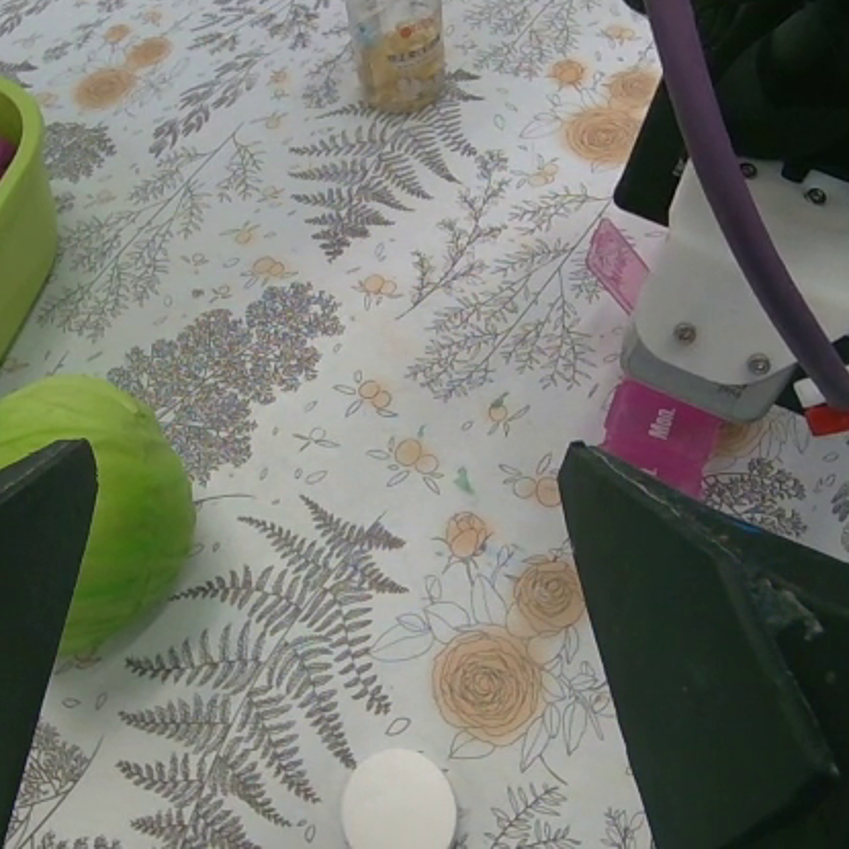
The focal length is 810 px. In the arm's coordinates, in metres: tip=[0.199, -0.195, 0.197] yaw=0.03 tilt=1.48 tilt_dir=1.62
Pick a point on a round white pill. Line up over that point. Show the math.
Round white pill: pixel (399, 802)
Where the gripper would land: (397, 688)
Offset right in the image: about 0.000 m
Offset up in the image: about -0.038 m
Image right, in the arm's axes = (cos(yaw), sin(yaw)) = (cos(0.03), sin(0.03)) = (1.000, 0.030)
Image up, in the arm's axes = (-sin(yaw), cos(yaw)) = (-0.030, 1.000)
Move = offset right * image right + offset up * image up = 0.000 * (1.000, 0.030) + (-0.038) * (-0.030, 1.000) = (0.001, -0.038) m
Goal = tip + move = (0.199, -0.195) + (0.001, -0.038) = (0.200, -0.233) m
Length of the move = sqrt(0.001^2 + (-0.038)^2) = 0.038 m
Already lined up (within 0.02 m)? 0.038 >= 0.02, so no
